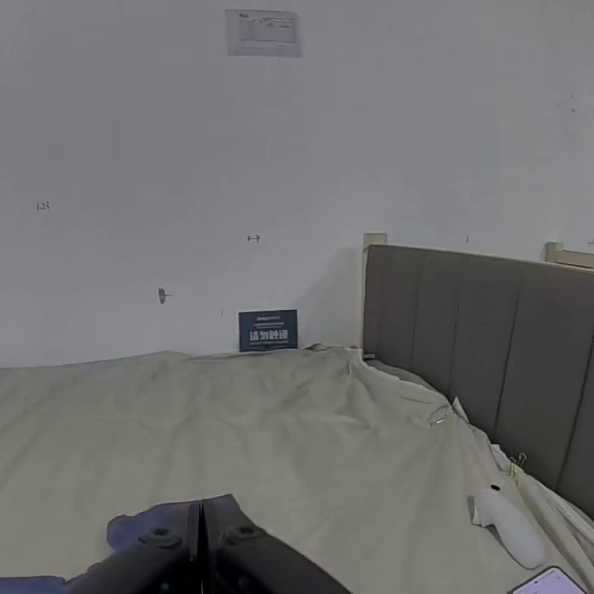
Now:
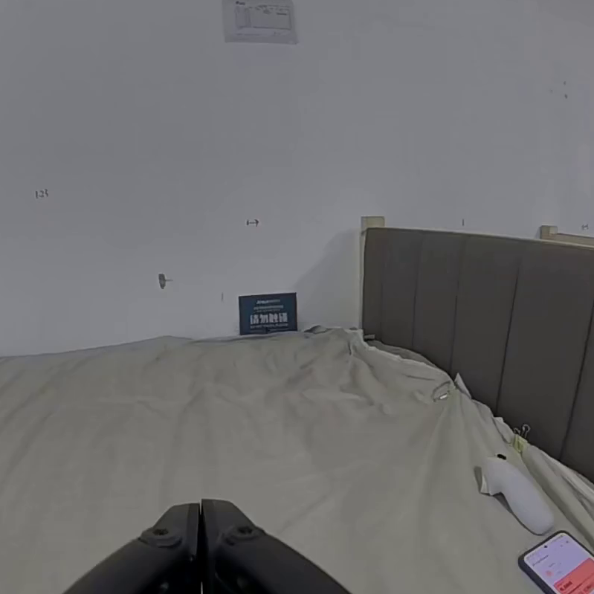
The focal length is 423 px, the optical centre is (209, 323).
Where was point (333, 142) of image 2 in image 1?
[336, 157]
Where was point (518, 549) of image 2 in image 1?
[507, 583]
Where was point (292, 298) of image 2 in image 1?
[293, 315]
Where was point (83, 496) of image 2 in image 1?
[70, 516]
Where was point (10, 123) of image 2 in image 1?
[13, 134]
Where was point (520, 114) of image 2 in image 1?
[527, 129]
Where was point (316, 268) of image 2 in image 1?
[317, 285]
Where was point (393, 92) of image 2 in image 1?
[398, 107]
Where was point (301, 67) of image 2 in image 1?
[305, 81]
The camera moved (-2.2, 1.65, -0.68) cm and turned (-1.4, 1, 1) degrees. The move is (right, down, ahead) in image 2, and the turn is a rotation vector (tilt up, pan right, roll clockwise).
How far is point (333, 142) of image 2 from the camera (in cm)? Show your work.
In image 1: (336, 157)
Lens distortion: too large to triangulate
Estimated depth ≈ 115.0 cm
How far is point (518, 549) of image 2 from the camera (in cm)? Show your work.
In image 1: (507, 583)
Lens distortion: too large to triangulate
Estimated depth ≈ 33.6 cm
